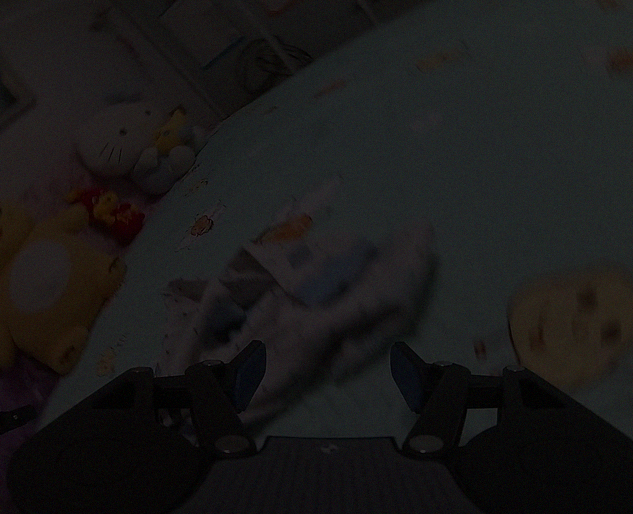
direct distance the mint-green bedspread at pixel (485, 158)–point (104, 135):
54.8 in
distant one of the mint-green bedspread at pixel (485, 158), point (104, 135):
point (104, 135)
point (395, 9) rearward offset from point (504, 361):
59.8 in
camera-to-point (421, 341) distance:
8.0 in
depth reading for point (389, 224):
11.8 in
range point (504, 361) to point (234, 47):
99.6 in
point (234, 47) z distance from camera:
78.7 in
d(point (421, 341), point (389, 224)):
5.0 in
